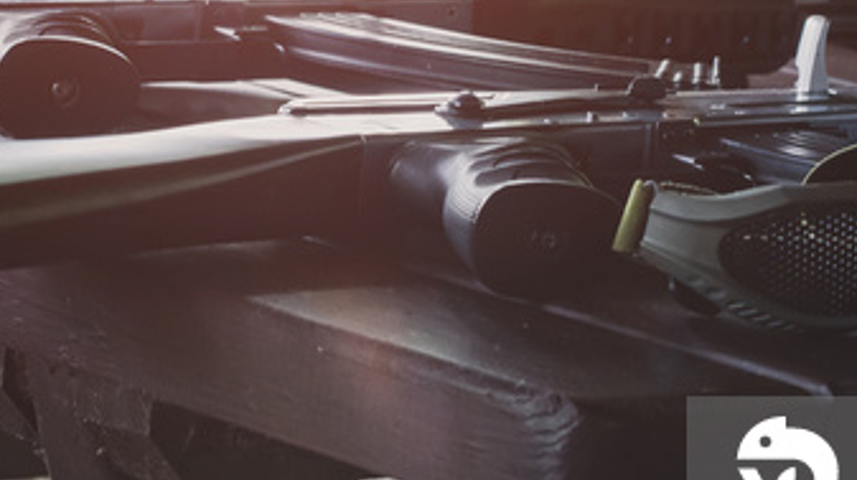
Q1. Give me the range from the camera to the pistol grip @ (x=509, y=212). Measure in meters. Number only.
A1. 1.27

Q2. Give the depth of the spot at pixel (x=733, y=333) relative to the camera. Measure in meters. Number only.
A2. 1.25

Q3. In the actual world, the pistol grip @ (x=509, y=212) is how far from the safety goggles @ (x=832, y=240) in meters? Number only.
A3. 0.13

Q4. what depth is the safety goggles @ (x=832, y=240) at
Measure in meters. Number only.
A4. 1.22

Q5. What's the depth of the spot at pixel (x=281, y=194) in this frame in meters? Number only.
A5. 1.33

